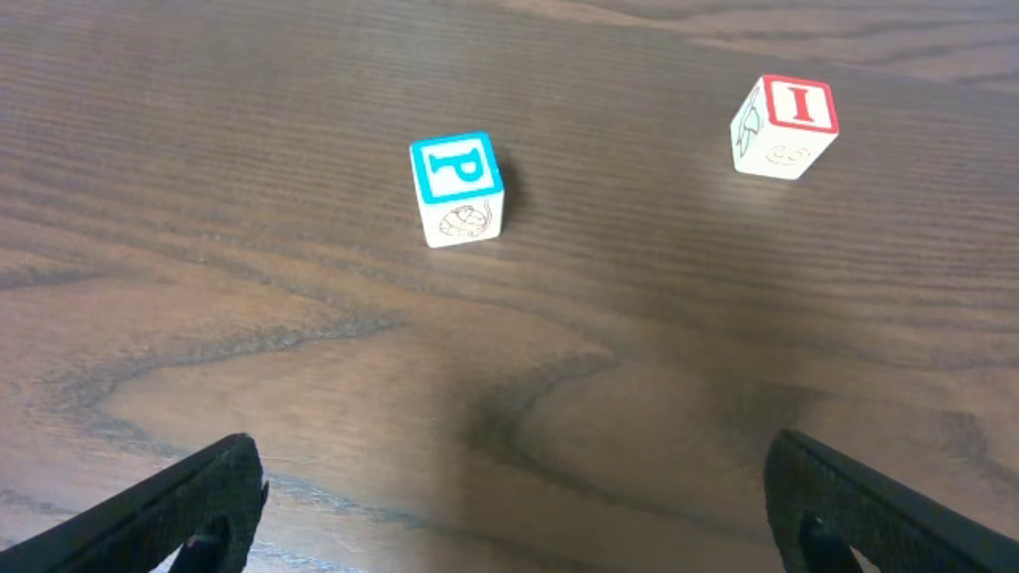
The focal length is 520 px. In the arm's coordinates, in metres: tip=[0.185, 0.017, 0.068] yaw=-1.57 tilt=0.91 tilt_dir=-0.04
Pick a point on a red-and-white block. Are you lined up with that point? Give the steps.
Red-and-white block: at (784, 129)
Going straight down, the gripper lands at: (490, 507)
Gap right in the picture ≈ 0.115 m
Gap up in the picture ≈ 0.139 m
Picture right, in the arm's axes = (cos(yaw), sin(yaw)) = (cos(-1.57), sin(-1.57)) = (0.001, -1.000)
Picture up, in the arm's axes = (-sin(yaw), cos(yaw)) = (1.000, 0.001)
Move = gap right * picture right + gap up * picture up = 0.115 * (0.001, -1.000) + 0.139 * (1.000, 0.001) = (0.139, -0.115) m
Goal = tip + move = (0.185, 0.017) + (0.139, -0.115) = (0.324, -0.098) m
Length of the move = sqrt(0.139^2 + (-0.115)^2) = 0.180 m
Lined up (within 0.02 m)? 0.180 >= 0.02, so no
